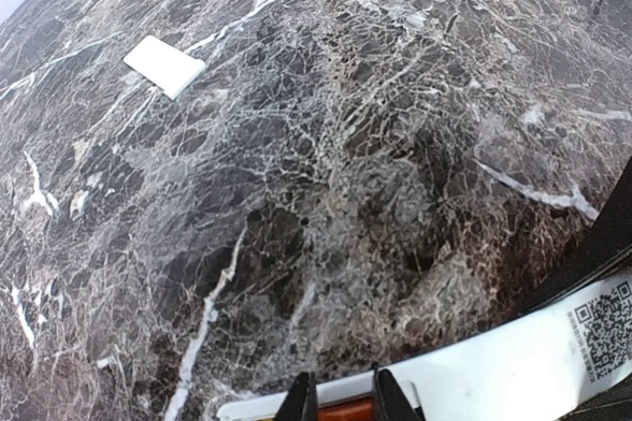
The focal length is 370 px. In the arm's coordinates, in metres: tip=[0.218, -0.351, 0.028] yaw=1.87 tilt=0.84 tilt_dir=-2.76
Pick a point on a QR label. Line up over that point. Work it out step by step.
QR label: at (607, 322)
Where the gripper would land: (350, 376)
Offset right in the image ~ 0.085 m
Offset up in the image ~ 0.008 m
Image right, in the arm's axes = (cos(yaw), sin(yaw)) = (cos(1.87), sin(1.87)) = (-0.295, 0.956)
Image up, in the arm's axes = (-sin(yaw), cos(yaw)) = (-0.956, -0.295)
Move = offset right * image right + offset up * image up = 0.085 * (-0.295, 0.956) + 0.008 * (-0.956, -0.295) = (-0.033, 0.079) m
Target = tip + move = (0.218, -0.351) + (-0.033, 0.079) = (0.185, -0.272) m
Length of the move = sqrt((-0.033)**2 + 0.079**2) = 0.086 m
Lined up already (within 0.02 m)? 0.086 >= 0.02, so no
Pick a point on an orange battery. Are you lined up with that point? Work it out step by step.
Orange battery: at (344, 419)
Where the gripper would land: (350, 376)
Offset right in the image ~ 0.000 m
Offset up in the image ~ -0.010 m
Image right, in the arm's axes = (cos(yaw), sin(yaw)) = (cos(1.87), sin(1.87)) = (-0.295, 0.956)
Image up, in the arm's axes = (-sin(yaw), cos(yaw)) = (-0.956, -0.295)
Move = offset right * image right + offset up * image up = 0.000 * (-0.295, 0.956) + (-0.010) * (-0.956, -0.295) = (0.010, 0.003) m
Target = tip + move = (0.218, -0.351) + (0.010, 0.003) = (0.228, -0.348) m
Length of the move = sqrt(0.010**2 + 0.003**2) = 0.010 m
Lined up (within 0.02 m)? 0.010 < 0.02, so yes
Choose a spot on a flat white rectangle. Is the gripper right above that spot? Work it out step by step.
Flat white rectangle: at (163, 67)
Where the gripper would land: (350, 376)
Offset right in the image ~ -0.099 m
Offset up in the image ~ 0.150 m
Image right, in the arm's axes = (cos(yaw), sin(yaw)) = (cos(1.87), sin(1.87)) = (-0.295, 0.956)
Image up, in the arm's axes = (-sin(yaw), cos(yaw)) = (-0.956, -0.295)
Move = offset right * image right + offset up * image up = -0.099 * (-0.295, 0.956) + 0.150 * (-0.956, -0.295) = (-0.114, -0.139) m
Target = tip + move = (0.218, -0.351) + (-0.114, -0.139) = (0.104, -0.490) m
Length of the move = sqrt((-0.114)**2 + (-0.139)**2) = 0.180 m
Lined up (within 0.02 m)? 0.180 >= 0.02, so no
